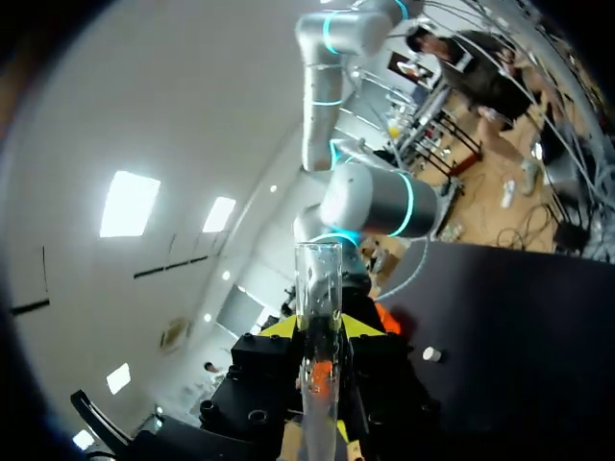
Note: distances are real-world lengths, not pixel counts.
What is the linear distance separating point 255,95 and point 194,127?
0.955 meters

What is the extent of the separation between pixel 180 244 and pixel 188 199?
691 mm

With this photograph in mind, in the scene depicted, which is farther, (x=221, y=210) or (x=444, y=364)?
(x=221, y=210)

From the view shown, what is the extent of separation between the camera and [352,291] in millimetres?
248

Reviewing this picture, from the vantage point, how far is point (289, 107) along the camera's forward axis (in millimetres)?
2937

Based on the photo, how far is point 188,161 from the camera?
1.754m

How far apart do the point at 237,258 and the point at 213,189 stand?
2.529m

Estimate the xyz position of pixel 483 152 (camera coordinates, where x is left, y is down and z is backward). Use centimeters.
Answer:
(-183.0, -97.8, -153.6)

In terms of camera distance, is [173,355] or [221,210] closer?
[221,210]

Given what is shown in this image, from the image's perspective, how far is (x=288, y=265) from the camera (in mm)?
5225

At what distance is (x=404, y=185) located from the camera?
0.256m

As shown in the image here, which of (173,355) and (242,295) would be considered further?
(242,295)

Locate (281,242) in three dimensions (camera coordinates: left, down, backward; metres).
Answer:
(0.948, 0.048, -5.209)

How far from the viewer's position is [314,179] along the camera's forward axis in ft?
16.984

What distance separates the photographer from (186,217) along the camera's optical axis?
2.235m

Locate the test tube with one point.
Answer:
(317,336)

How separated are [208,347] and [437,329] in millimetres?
5959

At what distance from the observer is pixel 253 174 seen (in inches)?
130.79
